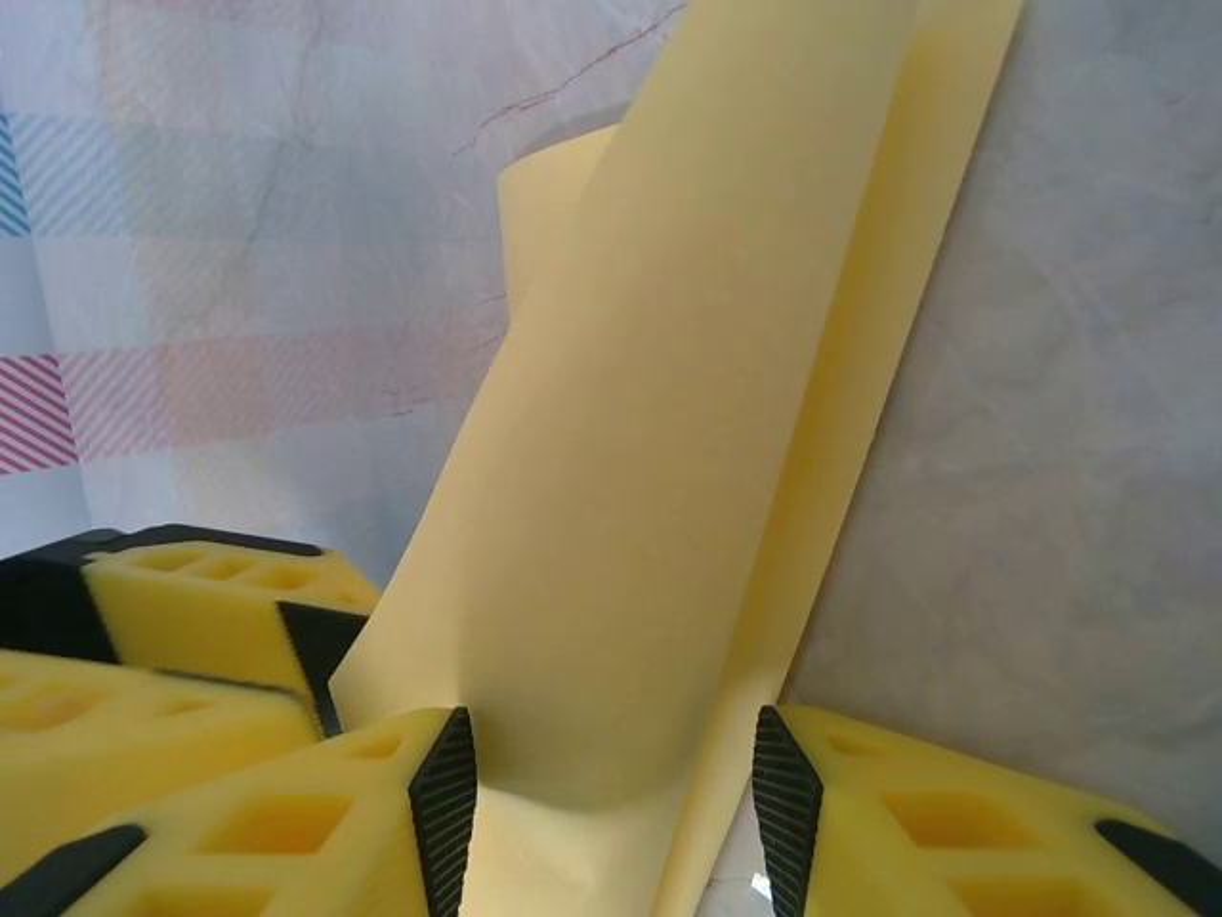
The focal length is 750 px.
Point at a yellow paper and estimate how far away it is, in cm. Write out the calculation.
Pixel: (566, 591)
Edges: (479, 396), (775, 485)
Span in the image = sqrt((775 - 479)^2 + (485 - 396)^2) = 309 px
Real span ≈ 3.7 cm
Distance from the camera = focal length * real span / span in the image = 750 * 3.7 / 309 = 9.0 cm
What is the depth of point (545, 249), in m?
0.109
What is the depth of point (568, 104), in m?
0.103
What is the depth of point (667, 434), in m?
0.083
